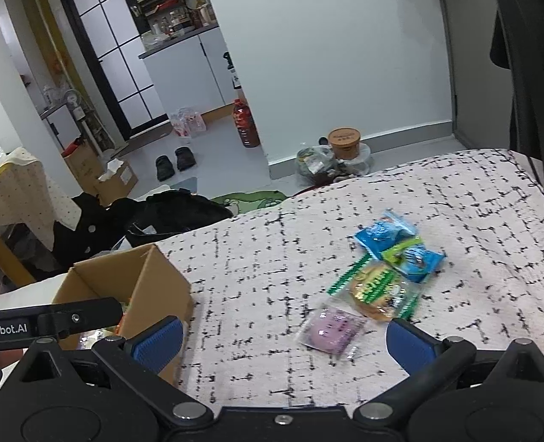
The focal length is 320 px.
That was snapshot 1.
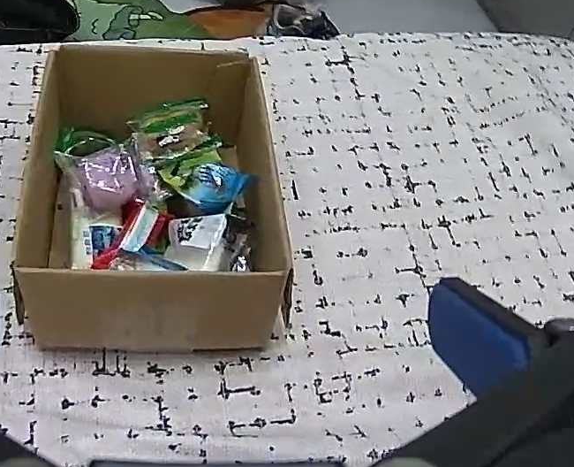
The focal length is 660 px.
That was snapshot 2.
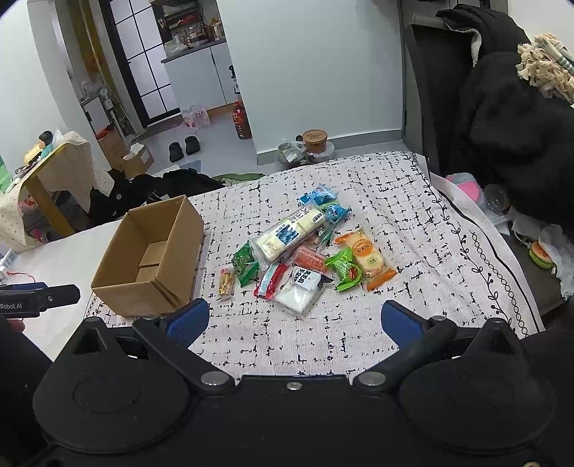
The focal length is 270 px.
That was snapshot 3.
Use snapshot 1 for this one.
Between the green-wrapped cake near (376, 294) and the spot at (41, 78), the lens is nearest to the green-wrapped cake near (376, 294).
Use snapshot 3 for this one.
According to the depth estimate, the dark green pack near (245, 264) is 0.4 meters from the camera.
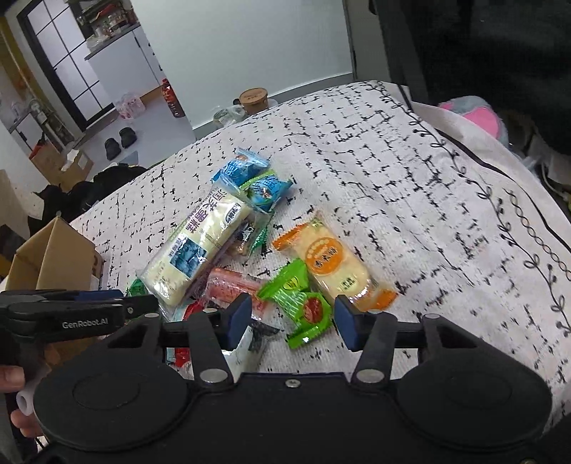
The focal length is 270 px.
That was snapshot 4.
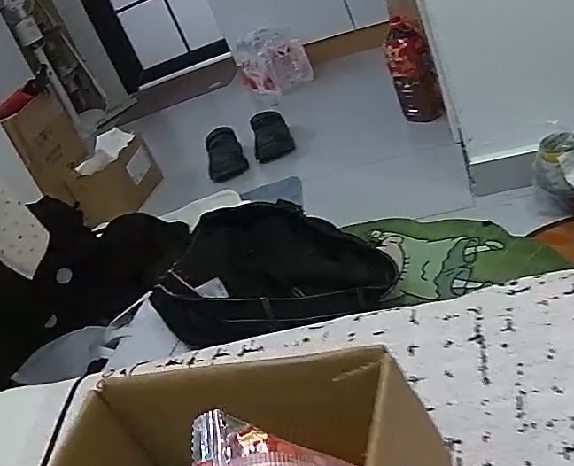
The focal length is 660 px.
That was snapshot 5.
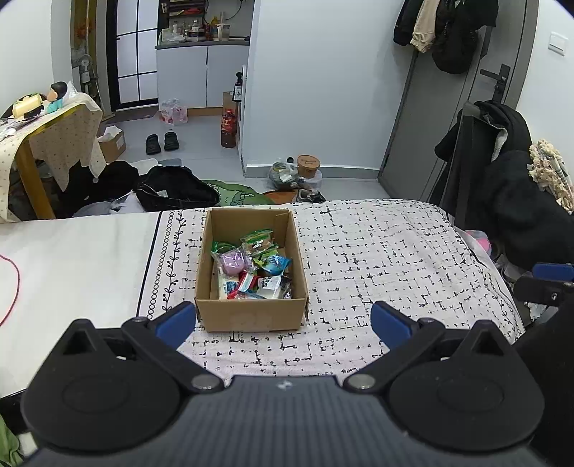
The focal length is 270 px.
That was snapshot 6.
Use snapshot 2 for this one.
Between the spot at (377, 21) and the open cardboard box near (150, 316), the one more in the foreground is the open cardboard box near (150, 316).
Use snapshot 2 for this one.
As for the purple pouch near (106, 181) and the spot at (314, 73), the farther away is the spot at (314, 73).
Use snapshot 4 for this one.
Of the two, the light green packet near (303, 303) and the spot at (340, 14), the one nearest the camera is the light green packet near (303, 303).
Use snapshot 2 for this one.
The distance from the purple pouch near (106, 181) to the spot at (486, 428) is 0.4 meters.
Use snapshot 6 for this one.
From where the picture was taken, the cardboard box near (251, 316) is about 0.4 meters away.
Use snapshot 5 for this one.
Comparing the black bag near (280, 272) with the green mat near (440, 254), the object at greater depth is the green mat.
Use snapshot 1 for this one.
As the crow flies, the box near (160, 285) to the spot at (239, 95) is 1.6 meters.
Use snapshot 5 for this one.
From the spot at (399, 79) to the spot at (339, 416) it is 1.5 meters.
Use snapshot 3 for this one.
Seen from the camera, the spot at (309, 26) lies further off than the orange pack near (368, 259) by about 0.7 meters.
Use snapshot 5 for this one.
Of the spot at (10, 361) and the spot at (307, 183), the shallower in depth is the spot at (10, 361).
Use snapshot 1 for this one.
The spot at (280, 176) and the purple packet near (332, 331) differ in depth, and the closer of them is the purple packet near (332, 331).
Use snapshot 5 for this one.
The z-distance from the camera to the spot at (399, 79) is 1.7 meters.
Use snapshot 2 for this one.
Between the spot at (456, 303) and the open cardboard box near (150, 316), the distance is 0.3 meters.
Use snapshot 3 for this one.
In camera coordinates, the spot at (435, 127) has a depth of 0.4 meters.
